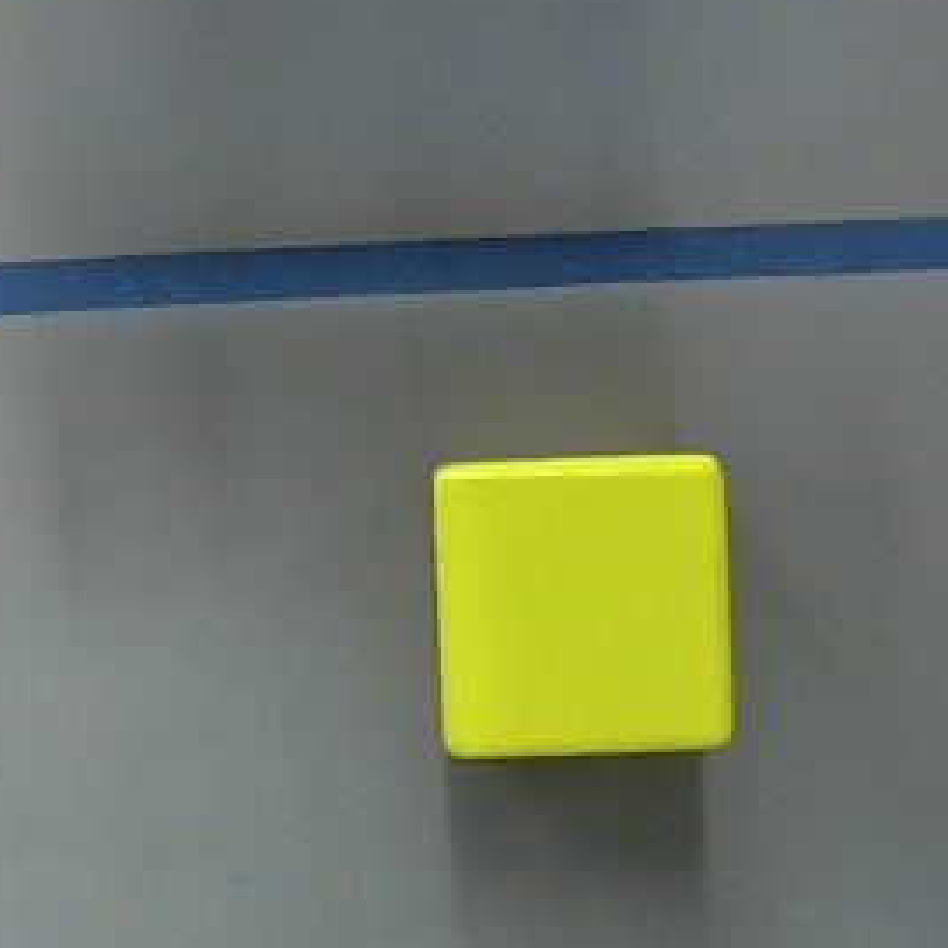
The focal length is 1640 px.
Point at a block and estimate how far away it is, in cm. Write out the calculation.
Location: (578, 568)
Opposite edges: (578, 460), (589, 753)
Apparent size = √((589 - 578)² + (753 - 460)²) = 293 px
Real size ≈ 5.0 cm
Depth = focal length · real size / apparent size = 1640 · 5.0 / 293 = 28.0 cm
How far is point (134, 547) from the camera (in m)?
0.331
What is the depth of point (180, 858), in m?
0.337
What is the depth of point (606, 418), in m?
0.331
